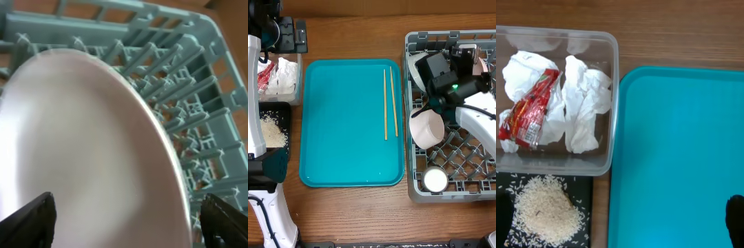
- Compute the lateral displacement of the grey dish rack @ (233, 138) from the center of the fingertips.
[A] right by 172 millimetres
[B] left by 172 millimetres
- [A]
- Give the along-axis distance from the fingertip plane to the grey dish rack @ (233, 138).
[A] 253 millimetres
[B] 72 millimetres
[C] 109 millimetres
[D] 166 millimetres
- [A]
